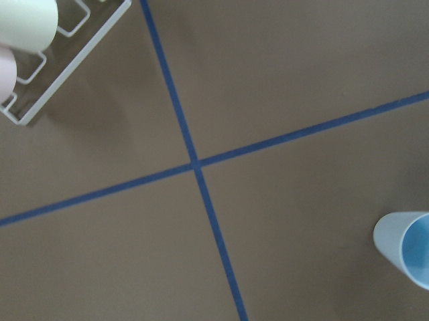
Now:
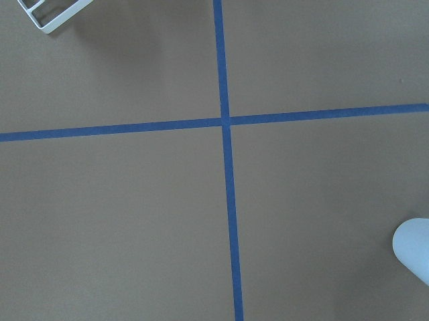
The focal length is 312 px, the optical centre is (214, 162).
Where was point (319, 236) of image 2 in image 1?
[304, 249]
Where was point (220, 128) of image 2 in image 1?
[192, 171]
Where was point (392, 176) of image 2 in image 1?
[357, 179]
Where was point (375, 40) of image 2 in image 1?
[311, 62]
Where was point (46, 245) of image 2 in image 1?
[62, 311]
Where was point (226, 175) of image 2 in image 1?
[208, 212]
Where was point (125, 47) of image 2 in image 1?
[94, 120]
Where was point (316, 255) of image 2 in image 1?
[306, 267]
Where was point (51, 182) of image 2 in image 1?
[55, 253]
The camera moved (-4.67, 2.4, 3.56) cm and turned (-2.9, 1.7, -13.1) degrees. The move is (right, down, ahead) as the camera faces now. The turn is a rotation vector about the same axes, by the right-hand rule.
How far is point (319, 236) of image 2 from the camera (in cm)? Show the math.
In image 1: (304, 249)
Lens distortion: small
With the camera's turn undone = (304, 249) rotated by (2.9, -1.7, 13.1) degrees = (273, 248)
Parallax in x = 273 − 319 = -46 px
Pixels from centre = 273 − 214 = 59 px
Depth = (focal length × move right − pixels from centre × move ahead) ÷ parallax = (312 × (-4.67) − 59 × 3.56) ÷ (-46) = (-1457.04 − 210.04) ÷ (-46) = -1667.08 ÷ (-46) = 36.2 cm
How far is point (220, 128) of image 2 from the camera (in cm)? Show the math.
In image 1: (192, 171)
Lens distortion: small
With the camera's turn undone = (192, 171) rotated by (2.9, -1.7, 13.1) degrees = (183, 149)
Parallax in x = 183 − 220 = -37 px
Pixels from centre = 183 − 214 = -31 px
Depth = (focal length × move right − pixels from centre × move ahead) ÷ parallax = (312 × (-4.67) − (-31) × 3.56) ÷ (-37) = (-1457.04 − (-110.36)) ÷ (-37) = -1346.68 ÷ (-37) = 36.4 cm
